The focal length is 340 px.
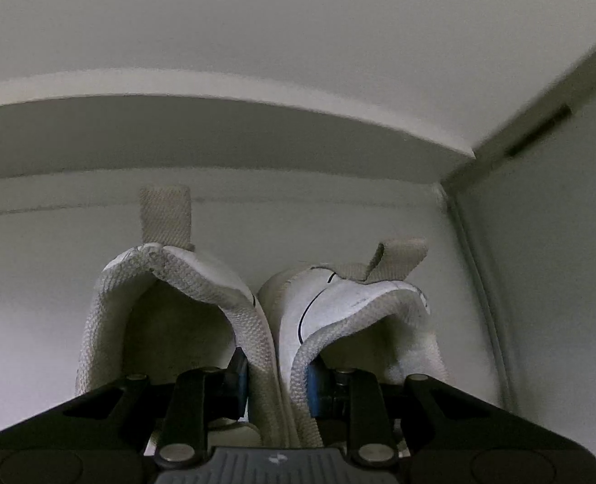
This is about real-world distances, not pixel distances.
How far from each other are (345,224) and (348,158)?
0.194ft

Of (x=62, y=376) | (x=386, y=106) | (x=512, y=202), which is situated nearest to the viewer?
(x=62, y=376)

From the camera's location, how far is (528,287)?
0.277 meters

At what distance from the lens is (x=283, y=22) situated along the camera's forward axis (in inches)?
5.55

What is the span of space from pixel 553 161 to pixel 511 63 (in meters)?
0.117

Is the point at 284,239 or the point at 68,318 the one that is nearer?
the point at 68,318

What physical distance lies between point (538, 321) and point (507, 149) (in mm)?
171

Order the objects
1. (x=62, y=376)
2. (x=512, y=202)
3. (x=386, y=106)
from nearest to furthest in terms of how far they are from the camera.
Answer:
1. (x=62, y=376)
2. (x=386, y=106)
3. (x=512, y=202)

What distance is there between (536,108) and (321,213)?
0.766ft

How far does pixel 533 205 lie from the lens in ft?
0.886

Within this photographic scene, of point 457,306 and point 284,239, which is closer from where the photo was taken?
point 284,239

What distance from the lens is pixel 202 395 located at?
0.073 metres

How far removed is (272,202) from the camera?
0.268m

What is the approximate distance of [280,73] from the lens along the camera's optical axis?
173 mm

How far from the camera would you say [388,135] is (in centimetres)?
24.1

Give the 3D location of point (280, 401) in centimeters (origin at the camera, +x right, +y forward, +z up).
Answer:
(-0.5, 9.8, -5.1)

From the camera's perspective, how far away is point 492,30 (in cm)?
15.9

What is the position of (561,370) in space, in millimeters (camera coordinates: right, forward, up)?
(260, 235, -115)

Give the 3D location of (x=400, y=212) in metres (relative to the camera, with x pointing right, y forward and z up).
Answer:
(0.108, 0.344, 0.033)

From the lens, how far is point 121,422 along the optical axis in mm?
59

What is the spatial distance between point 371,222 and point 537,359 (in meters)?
0.225

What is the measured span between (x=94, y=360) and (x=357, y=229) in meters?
0.249

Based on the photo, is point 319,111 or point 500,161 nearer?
point 319,111
